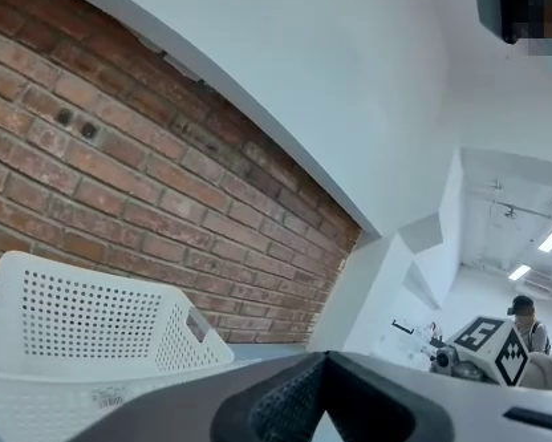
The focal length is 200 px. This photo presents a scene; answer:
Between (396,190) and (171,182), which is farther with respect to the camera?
(396,190)

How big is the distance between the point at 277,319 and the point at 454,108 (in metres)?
1.703

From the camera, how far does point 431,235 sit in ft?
2.846

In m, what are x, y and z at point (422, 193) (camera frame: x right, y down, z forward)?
(0.690, -0.161, 0.805)

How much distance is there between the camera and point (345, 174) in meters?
0.639

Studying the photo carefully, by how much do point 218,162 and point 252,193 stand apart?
13.6 centimetres

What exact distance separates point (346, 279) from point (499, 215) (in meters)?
3.260

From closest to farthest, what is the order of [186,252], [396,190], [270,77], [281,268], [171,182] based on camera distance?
1. [270,77]
2. [171,182]
3. [186,252]
4. [281,268]
5. [396,190]

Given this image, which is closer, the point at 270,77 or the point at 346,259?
the point at 270,77

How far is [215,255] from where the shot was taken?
1.957 feet

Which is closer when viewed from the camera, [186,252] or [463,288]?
[186,252]

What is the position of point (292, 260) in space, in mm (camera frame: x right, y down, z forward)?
(62, 154, 768)

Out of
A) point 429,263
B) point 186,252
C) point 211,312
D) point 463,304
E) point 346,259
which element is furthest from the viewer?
point 463,304

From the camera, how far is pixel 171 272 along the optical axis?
0.531 m

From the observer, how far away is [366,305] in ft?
2.683

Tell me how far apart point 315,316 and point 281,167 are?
71.6 cm

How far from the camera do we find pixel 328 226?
84.4 cm

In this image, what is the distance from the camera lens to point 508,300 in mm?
2585

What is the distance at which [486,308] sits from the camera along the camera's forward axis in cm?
293.2

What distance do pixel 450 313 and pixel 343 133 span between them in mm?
5888

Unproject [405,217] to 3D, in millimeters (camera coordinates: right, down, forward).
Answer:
(605, -37, 825)

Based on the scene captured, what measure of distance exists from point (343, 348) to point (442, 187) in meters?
0.913

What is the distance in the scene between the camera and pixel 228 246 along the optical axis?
61.6 cm
